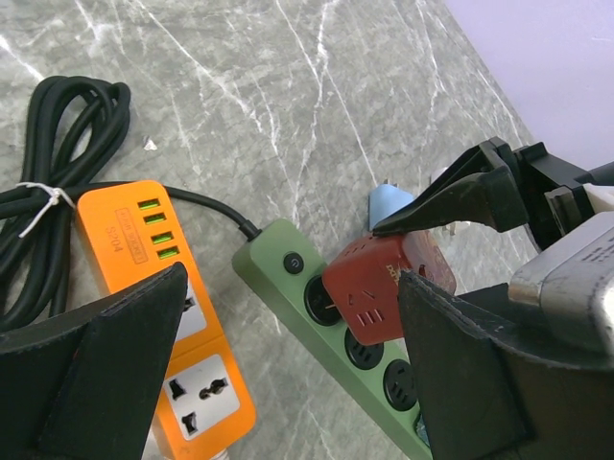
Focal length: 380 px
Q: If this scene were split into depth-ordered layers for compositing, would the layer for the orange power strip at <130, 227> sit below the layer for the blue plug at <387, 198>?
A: no
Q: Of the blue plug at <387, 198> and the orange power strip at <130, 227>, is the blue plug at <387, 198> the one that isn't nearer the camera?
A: yes
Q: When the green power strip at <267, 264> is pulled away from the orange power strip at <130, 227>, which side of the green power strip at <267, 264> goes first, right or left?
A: right
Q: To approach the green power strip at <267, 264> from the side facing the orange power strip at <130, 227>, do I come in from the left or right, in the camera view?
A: left
